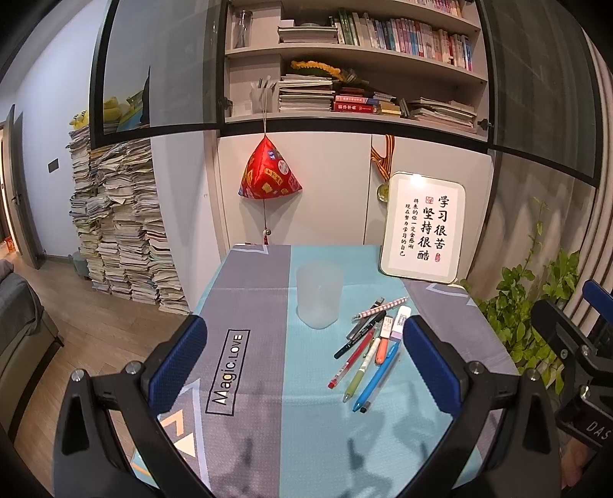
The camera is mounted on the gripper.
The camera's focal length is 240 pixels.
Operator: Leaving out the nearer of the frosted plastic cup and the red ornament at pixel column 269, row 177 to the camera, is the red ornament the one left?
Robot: Yes.
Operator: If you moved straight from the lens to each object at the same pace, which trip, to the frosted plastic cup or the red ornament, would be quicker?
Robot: The frosted plastic cup.
